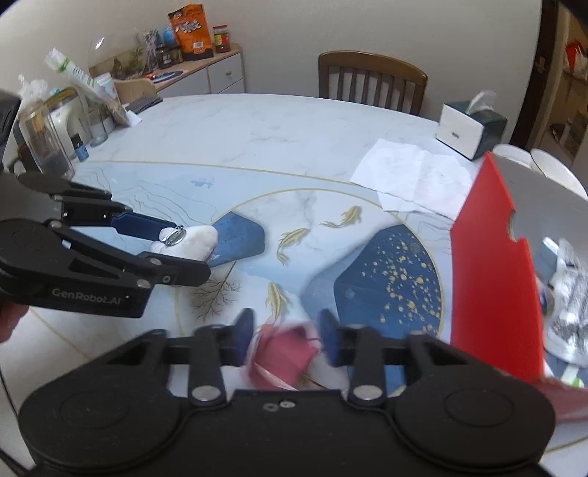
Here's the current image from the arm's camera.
The surface at (382, 309) — depth?
A. 11.2 cm
B. 21.8 cm
C. 5.7 cm
D. 42.6 cm
B
Which is the far one, the surface at (347, 103) or the surface at (360, 312)?
A. the surface at (360, 312)
B. the surface at (347, 103)
B
What's the distance to the surface at (232, 232) from the camera position?
A. 27.9 cm
B. 17.6 cm
A
Distance of the surface at (347, 103) relative to the surface at (360, 312)?
A. 80.8 cm
B. 46.5 cm
B
Depth-wise, which is further back, the surface at (471, 133) or the surface at (358, 259)?
A. the surface at (471, 133)
B. the surface at (358, 259)
A
What's the camera's distance to the surface at (228, 150)?
A. 38.8 cm
B. 125.1 cm
C. 224.5 cm
D. 69.7 cm
A
Could you work out the distance between the surface at (232, 232) and the surface at (382, 309)?
A. 16.5 cm
B. 7.9 cm
A
